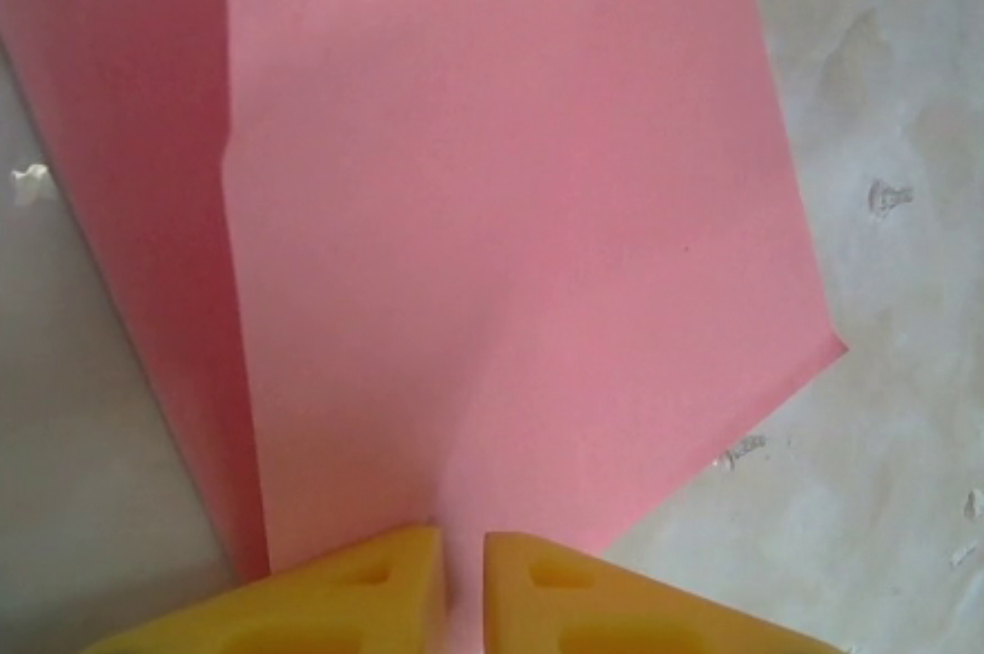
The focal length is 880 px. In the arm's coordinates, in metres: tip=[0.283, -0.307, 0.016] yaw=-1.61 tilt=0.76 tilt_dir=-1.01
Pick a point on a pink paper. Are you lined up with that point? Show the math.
Pink paper: at (524, 261)
Spot straight below the gripper: (439, 560)
Offset right in the picture ~ 0.011 m
Offset up in the picture ~ 0.032 m
Picture right, in the arm's axes = (cos(yaw), sin(yaw)) = (cos(-1.61), sin(-1.61)) = (-0.039, -0.999)
Picture up, in the arm's axes = (-sin(yaw), cos(yaw)) = (0.999, -0.039)
Move = offset right * picture right + offset up * picture up = 0.011 * (-0.039, -0.999) + 0.032 * (0.999, -0.039) = (0.032, -0.012) m
New position = tip + move = (0.283, -0.307) + (0.032, -0.012) = (0.315, -0.319) m
Distance to move = sqrt(0.032**2 + (-0.012)**2) = 0.034 m
Lined up (within 0.02 m)? 0.034 >= 0.02, so no
